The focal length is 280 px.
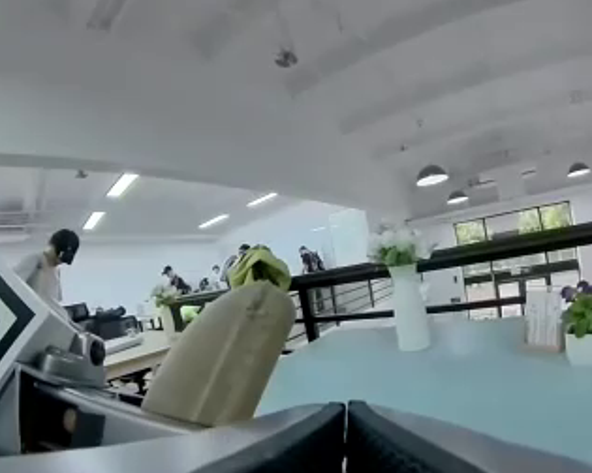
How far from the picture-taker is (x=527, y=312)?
505mm

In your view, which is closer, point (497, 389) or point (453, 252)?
point (497, 389)

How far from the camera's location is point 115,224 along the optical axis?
5235 millimetres

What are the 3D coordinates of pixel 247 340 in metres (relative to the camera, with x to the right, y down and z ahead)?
(-0.030, 0.061, 0.161)

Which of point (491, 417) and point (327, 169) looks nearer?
point (491, 417)

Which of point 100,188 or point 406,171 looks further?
point 406,171

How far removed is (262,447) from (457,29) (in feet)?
14.168

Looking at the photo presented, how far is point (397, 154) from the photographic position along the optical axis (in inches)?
211.15

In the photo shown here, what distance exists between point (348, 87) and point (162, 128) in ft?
8.623

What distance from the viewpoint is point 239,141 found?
3.533 metres

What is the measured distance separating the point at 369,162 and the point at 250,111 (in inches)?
104.93

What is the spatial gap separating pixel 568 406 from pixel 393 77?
14.732 ft

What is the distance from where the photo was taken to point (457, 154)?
521.5 cm

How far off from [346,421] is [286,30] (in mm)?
3604

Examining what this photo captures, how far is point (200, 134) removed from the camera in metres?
3.157

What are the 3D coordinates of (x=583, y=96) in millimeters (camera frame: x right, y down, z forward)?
(4679, -2587, 3099)

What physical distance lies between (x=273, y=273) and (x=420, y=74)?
12.941 ft

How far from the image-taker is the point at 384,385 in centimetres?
52.0

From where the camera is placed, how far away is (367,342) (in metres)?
0.849

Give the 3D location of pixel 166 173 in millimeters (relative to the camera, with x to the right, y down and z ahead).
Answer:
(-1388, -677, 2990)

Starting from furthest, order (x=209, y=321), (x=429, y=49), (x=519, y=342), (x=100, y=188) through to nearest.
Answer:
(x=100, y=188) → (x=429, y=49) → (x=519, y=342) → (x=209, y=321)

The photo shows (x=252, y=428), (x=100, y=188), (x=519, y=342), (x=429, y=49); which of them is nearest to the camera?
(x=252, y=428)

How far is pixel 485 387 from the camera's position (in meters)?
0.389
